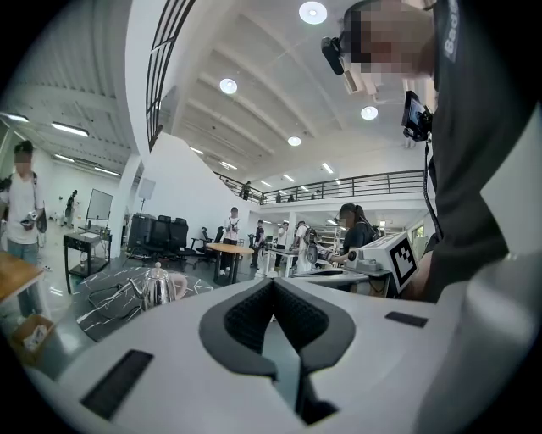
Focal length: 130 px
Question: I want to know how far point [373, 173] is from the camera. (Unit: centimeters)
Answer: 390 cm

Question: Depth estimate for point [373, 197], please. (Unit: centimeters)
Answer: 345 cm

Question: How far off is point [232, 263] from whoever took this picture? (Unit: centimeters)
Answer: 267 cm

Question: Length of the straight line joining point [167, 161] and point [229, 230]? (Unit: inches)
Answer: 116 in

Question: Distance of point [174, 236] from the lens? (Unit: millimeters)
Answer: 2570 mm

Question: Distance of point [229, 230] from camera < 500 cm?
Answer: yep

